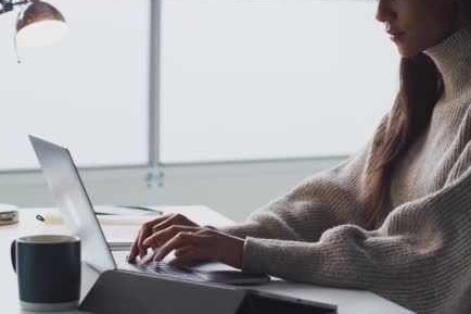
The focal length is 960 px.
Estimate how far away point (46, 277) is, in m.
1.27
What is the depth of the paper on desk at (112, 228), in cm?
202.8
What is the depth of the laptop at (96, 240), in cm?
143.9
